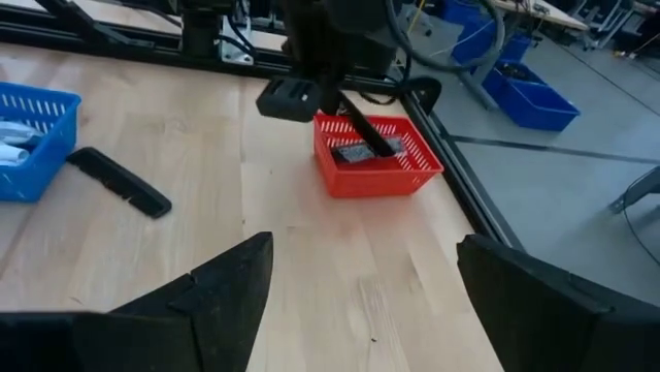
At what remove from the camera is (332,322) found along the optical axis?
0.304 metres

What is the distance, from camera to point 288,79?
30.1cm

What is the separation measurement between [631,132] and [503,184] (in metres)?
2.340

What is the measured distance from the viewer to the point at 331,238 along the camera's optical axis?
371mm

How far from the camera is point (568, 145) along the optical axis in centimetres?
272.1

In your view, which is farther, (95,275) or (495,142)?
(495,142)

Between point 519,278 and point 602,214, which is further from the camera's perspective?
point 602,214

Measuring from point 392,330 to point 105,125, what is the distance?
395 millimetres

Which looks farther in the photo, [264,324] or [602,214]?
[602,214]

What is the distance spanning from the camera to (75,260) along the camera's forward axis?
0.917 feet

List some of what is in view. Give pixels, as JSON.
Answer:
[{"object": "tray", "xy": [407, 165]}]

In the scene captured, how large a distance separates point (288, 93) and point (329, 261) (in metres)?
0.173

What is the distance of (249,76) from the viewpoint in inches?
21.63

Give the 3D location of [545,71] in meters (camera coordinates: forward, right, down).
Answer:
(3.900, 2.515, -1.364)

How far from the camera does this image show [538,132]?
271.6cm

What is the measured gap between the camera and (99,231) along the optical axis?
30.3cm

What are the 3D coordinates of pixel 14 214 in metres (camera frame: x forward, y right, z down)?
(0.293, -0.281, 0.024)

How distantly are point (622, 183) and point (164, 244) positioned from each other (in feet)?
10.587
